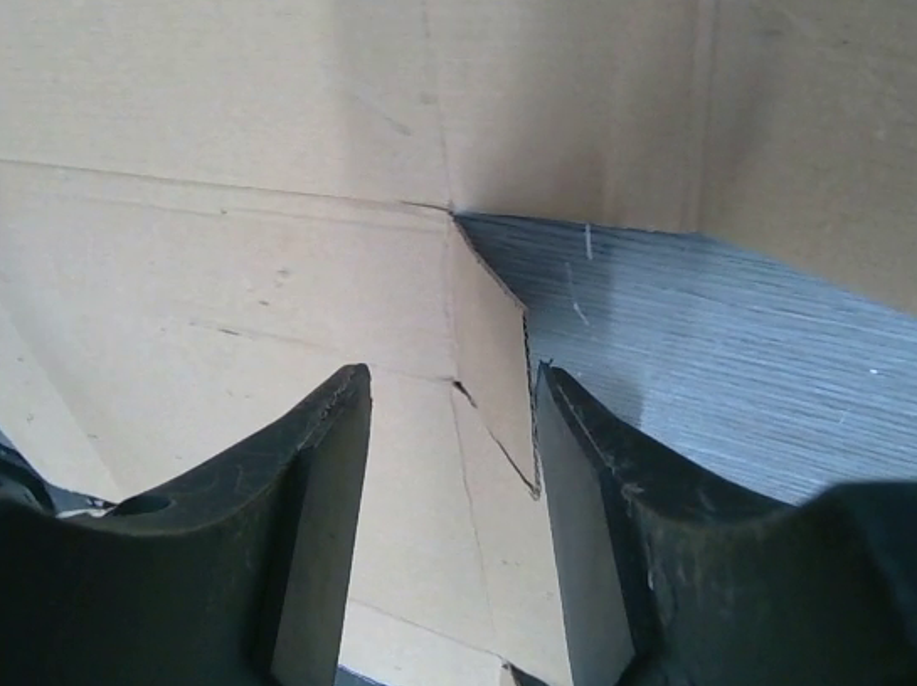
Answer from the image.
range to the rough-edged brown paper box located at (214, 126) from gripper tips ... 11.4 centimetres
